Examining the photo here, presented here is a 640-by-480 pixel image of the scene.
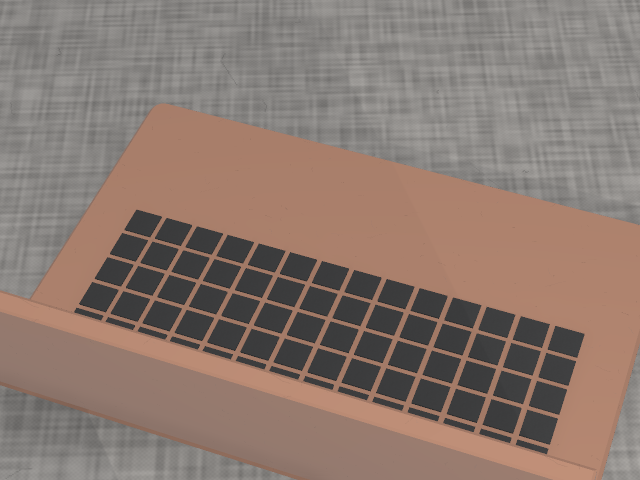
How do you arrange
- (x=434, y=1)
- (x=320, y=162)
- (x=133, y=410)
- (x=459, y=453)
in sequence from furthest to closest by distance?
1. (x=434, y=1)
2. (x=320, y=162)
3. (x=133, y=410)
4. (x=459, y=453)

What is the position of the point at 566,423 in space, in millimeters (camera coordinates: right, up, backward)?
(125, -93, -724)

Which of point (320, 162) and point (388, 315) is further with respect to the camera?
point (320, 162)

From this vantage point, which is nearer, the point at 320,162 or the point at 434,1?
the point at 320,162

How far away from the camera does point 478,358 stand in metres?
0.75

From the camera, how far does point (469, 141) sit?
0.87 meters

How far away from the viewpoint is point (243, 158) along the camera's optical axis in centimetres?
84.8

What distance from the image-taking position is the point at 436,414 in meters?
0.73

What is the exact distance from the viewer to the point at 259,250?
80.0cm

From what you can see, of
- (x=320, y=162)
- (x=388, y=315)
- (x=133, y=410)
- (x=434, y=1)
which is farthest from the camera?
(x=434, y=1)

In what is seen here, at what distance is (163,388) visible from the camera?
59.3cm

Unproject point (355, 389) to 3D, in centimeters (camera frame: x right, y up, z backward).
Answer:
(1.8, -7.7, -73.9)

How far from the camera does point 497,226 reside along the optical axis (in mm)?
810

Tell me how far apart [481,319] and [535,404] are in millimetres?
60

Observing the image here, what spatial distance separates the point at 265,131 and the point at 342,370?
18.2 centimetres

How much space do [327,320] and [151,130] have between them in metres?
0.18

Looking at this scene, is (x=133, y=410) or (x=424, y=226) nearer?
(x=133, y=410)

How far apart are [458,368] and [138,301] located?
0.582 feet

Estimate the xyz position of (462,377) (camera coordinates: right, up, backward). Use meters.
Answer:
(0.074, -0.071, -0.742)

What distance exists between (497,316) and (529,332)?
19mm

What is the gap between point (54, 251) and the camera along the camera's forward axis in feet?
2.69

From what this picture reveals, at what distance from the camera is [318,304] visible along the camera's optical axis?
2.541 ft
